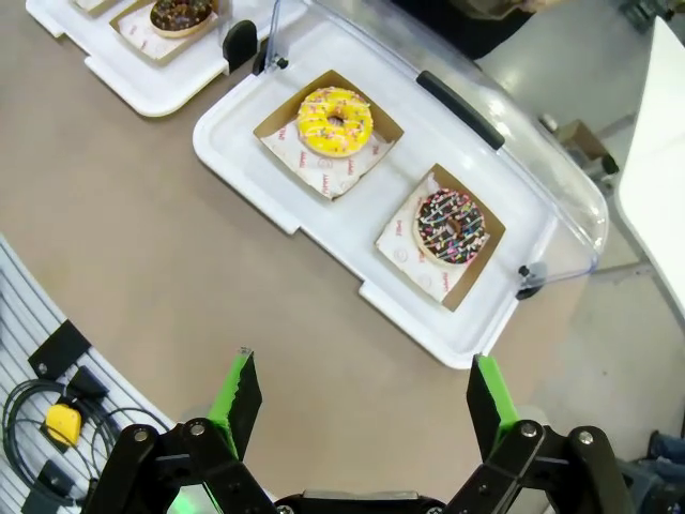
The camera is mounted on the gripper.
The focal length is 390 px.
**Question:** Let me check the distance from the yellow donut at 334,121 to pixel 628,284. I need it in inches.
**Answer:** 76.0 in

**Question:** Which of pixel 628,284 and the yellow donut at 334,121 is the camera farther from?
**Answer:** Pixel 628,284

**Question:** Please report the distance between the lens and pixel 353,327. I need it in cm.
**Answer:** 45.6 cm

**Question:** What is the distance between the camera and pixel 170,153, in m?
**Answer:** 0.436 m

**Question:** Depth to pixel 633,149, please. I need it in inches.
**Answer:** 26.9 in

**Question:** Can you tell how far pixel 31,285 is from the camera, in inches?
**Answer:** 19.5 in

